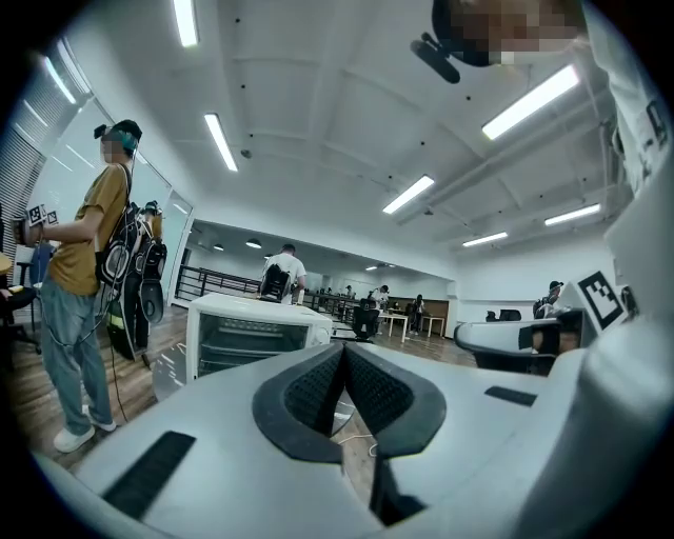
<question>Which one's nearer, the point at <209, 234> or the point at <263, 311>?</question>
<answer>the point at <263, 311></answer>
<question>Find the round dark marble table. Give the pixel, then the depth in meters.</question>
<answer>I don't see the round dark marble table anywhere in the frame.</answer>
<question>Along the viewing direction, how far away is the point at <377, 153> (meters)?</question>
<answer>2.61 metres</answer>
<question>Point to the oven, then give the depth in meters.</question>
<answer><246, 335>, 0.57 metres</answer>
